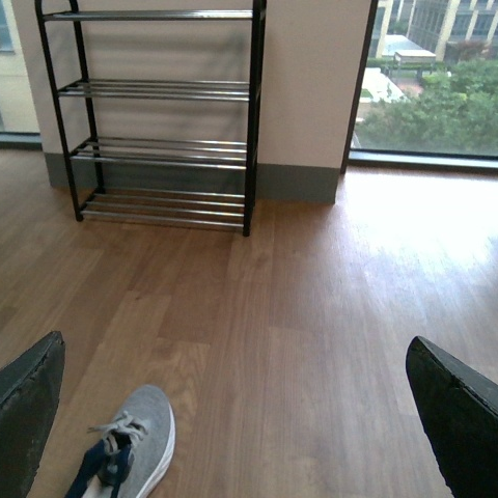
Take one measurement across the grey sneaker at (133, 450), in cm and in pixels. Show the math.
Physical span ≈ 10.3 cm
Opposite edges: (101, 438), (168, 464)
Span in pixels = √((168 - 101)² + (464 - 438)²) = 72 px
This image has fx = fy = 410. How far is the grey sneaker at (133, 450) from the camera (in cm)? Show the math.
Distance from the camera = focal length · physical span / span in pixels = 410 · 10.3 / 72 = 58.7 cm
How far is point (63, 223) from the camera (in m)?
1.224
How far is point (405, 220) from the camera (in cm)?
128.1
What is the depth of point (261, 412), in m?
0.678
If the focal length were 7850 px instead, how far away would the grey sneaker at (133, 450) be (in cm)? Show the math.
Distance from the camera = focal length · physical span / span in pixels = 7850 · 10.3 / 72 = 1123.0 cm
